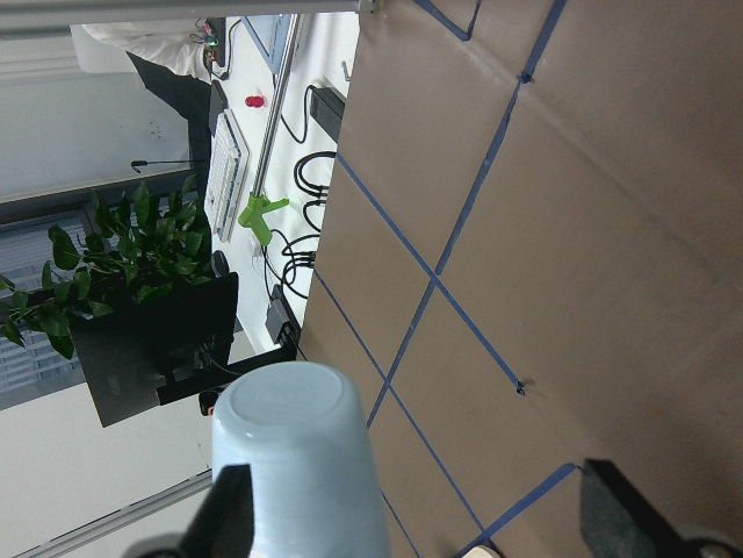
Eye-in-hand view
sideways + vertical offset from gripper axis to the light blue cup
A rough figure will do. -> left 4 centimeters and up 0 centimeters
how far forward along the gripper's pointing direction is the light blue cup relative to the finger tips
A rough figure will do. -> roughly 4 centimeters
